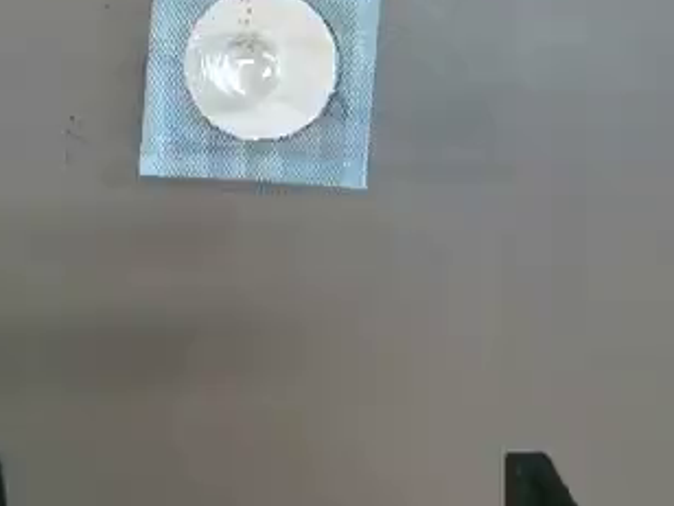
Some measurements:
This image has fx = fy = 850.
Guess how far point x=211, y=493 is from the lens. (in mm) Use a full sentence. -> The distance from the camera to point x=211, y=493 comes out to 634 mm.
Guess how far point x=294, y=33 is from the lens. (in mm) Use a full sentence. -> The distance from the camera to point x=294, y=33 comes out to 449 mm.
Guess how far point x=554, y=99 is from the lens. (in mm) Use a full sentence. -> The distance from the camera to point x=554, y=99 comes out to 591 mm.
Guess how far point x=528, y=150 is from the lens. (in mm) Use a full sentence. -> The distance from the camera to point x=528, y=150 comes out to 597 mm.
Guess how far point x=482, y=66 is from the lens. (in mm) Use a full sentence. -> The distance from the camera to point x=482, y=66 comes out to 585 mm.
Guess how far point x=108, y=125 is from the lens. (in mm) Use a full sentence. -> The distance from the camera to point x=108, y=125 comes out to 585 mm.
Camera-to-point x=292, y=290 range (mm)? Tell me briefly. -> The range from the camera to point x=292, y=290 is 609 mm.
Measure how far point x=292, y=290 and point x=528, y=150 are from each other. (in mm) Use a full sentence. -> Point x=528, y=150 lies at a distance from point x=292, y=290 of about 194 mm.
